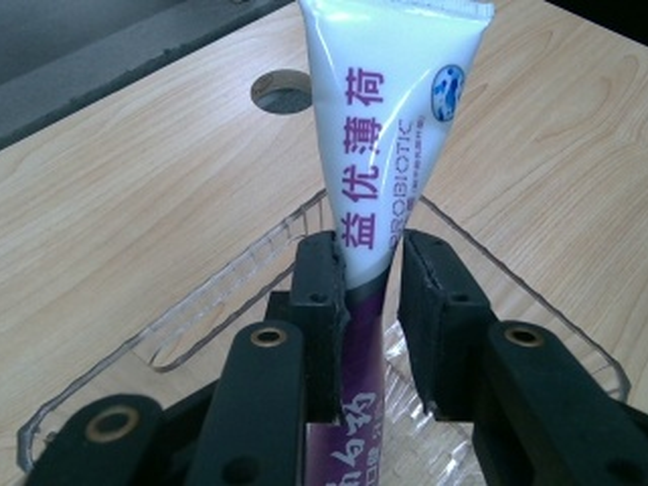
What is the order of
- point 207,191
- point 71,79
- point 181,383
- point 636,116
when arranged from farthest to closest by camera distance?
point 71,79 > point 636,116 > point 207,191 > point 181,383

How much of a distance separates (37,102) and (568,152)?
4.358ft

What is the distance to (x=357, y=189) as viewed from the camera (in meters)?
0.086

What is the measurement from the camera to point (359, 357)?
92 mm

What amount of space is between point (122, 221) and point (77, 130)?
8.9 centimetres

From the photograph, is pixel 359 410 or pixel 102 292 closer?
pixel 359 410

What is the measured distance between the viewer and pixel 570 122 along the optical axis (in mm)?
302

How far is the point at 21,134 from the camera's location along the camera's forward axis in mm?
1115

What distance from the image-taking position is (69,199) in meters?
0.264

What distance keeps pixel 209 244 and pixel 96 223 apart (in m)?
0.069

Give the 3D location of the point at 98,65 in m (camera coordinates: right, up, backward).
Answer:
(-0.652, 0.512, -1.261)

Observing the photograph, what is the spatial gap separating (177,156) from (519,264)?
21.7 cm

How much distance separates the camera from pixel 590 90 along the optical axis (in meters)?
0.321

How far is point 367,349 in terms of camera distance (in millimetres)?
92

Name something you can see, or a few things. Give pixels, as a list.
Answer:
- clear plastic box [229, 294]

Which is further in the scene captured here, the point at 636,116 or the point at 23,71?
the point at 23,71

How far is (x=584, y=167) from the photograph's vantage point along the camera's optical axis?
0.919 ft

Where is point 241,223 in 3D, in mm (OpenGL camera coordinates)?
(-47, 11, -255)
